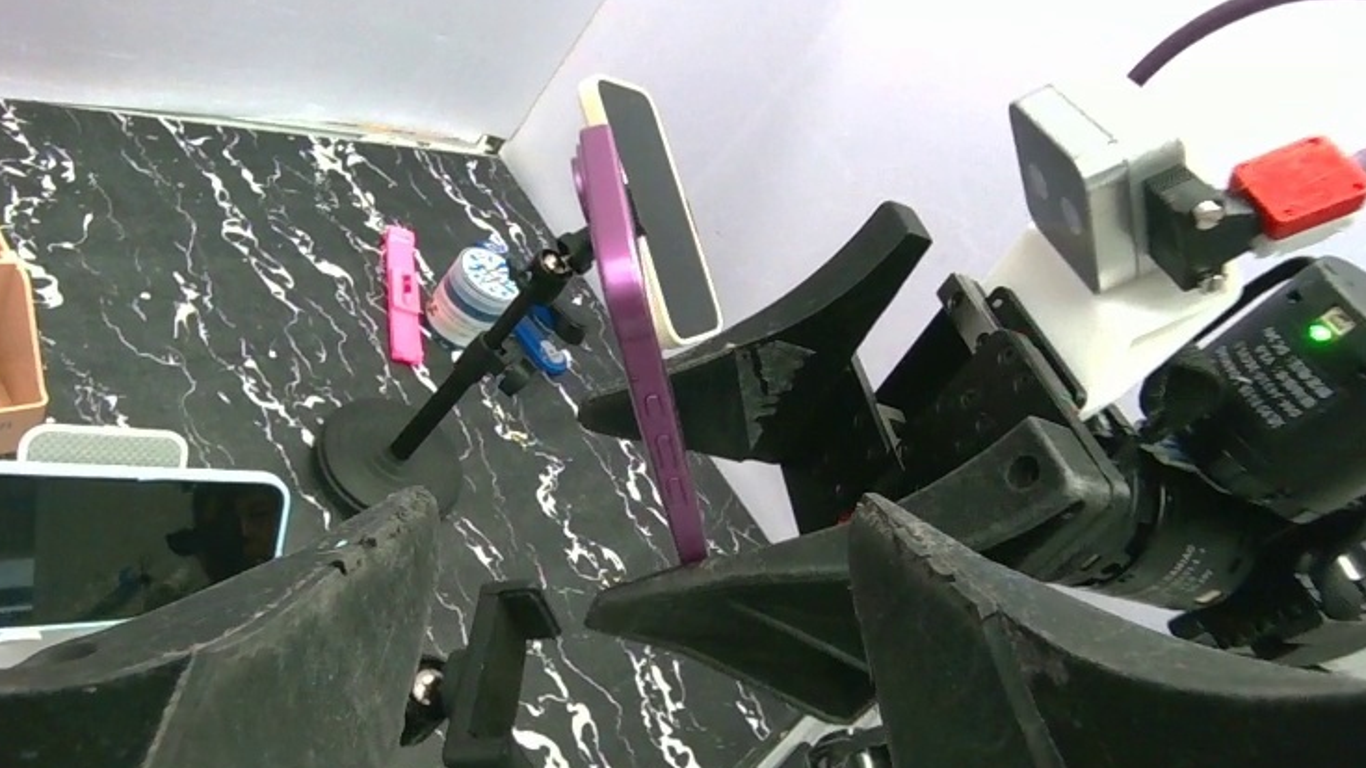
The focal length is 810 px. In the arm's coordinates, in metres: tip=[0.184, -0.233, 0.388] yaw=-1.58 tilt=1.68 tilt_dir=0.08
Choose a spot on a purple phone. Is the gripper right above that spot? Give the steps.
Purple phone: pixel (601, 181)
Where the gripper would land: below the image
Offset right in the image ≈ -0.030 m
Offset up in the image ≈ 0.053 m
Image right, in the arm's axes = (cos(yaw), sin(yaw)) = (cos(-1.58), sin(-1.58)) = (-0.009, -1.000)
Image up, in the arm's axes = (-sin(yaw), cos(yaw)) = (1.000, -0.009)
Move = offset right × image right + offset up × image up = -0.030 × (-0.009, -1.000) + 0.053 × (1.000, -0.009) = (0.053, 0.030) m
Goal = tip + move = (0.184, -0.233) + (0.053, 0.030) = (0.237, -0.203) m
Distance to move = √(0.053² + 0.030²) = 0.061 m
Lined up (within 0.02 m)? 0.061 ≥ 0.02, so no
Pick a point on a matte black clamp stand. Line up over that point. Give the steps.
Matte black clamp stand: pixel (469, 683)
Where the gripper would land: below the image
Offset right in the image ≈ 0.038 m
Offset up in the image ≈ 0.044 m
Image right, in the arm's axes = (cos(yaw), sin(yaw)) = (cos(-1.58), sin(-1.58)) = (-0.009, -1.000)
Image up, in the arm's axes = (-sin(yaw), cos(yaw)) = (1.000, -0.009)
Move = offset right × image right + offset up × image up = 0.038 × (-0.009, -1.000) + 0.044 × (1.000, -0.009) = (0.044, -0.038) m
Goal = tip + move = (0.184, -0.233) + (0.044, -0.038) = (0.228, -0.271) m
Distance to move = √(0.044² + (-0.038)²) = 0.058 m
Lined up already (within 0.02 m)? 0.058 ≥ 0.02, so no
